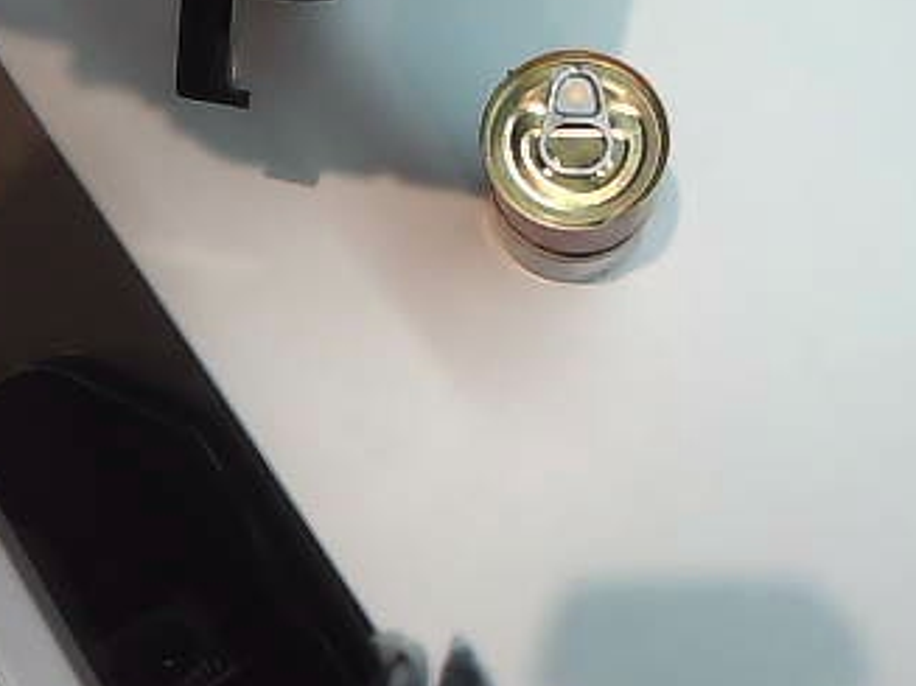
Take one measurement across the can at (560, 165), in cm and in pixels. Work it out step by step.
Real size ≈ 5.1 cm
Endpoints: (486, 165), (665, 165)
Apparent size = 665 - 486 = 179 px
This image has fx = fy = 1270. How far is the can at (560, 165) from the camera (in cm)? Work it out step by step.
Distance from the camera = focal length * real size / apparent size = 1270 * 5.1 / 179 = 36.2 cm
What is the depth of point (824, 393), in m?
0.414
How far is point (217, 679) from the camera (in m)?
0.960
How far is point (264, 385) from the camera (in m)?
0.408
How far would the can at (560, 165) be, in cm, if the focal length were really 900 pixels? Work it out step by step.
Distance from the camera = focal length * real size / apparent size = 900 * 5.1 / 179 = 25.6 cm
